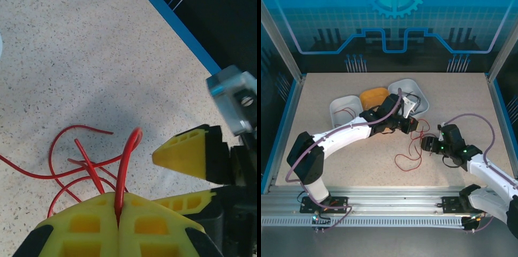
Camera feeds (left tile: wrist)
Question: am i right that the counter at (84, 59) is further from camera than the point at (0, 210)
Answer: yep

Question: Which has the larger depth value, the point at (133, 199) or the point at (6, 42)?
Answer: the point at (6, 42)

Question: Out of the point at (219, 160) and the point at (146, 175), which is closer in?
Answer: the point at (219, 160)

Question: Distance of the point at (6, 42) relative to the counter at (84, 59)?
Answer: 11.4 centimetres

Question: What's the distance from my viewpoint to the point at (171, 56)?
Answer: 45.4 centimetres

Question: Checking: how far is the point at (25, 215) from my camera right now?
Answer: 22.5 centimetres

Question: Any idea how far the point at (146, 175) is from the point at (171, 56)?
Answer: 27.0 centimetres

